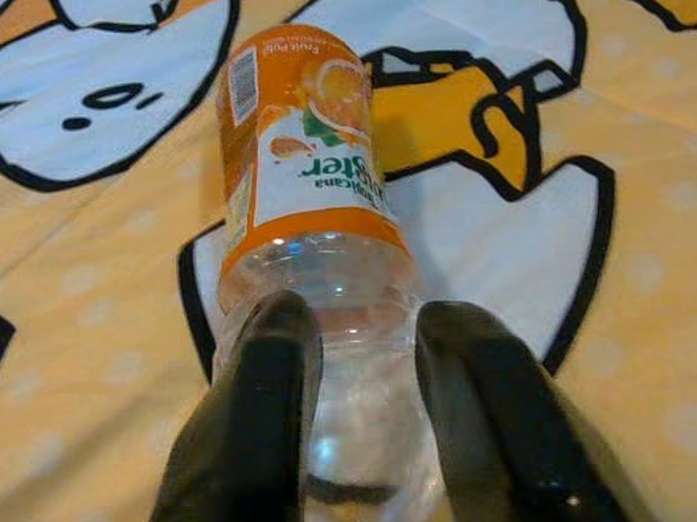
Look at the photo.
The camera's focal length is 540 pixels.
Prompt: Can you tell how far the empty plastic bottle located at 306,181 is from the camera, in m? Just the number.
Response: 0.138

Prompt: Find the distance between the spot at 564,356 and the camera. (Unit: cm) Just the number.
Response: 13.7

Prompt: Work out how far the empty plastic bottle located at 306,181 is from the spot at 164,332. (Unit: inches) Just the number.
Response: 2.5

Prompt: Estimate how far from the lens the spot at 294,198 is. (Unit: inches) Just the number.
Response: 5.3

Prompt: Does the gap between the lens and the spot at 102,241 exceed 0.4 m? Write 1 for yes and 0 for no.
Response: 0

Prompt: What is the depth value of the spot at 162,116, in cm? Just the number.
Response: 22.1

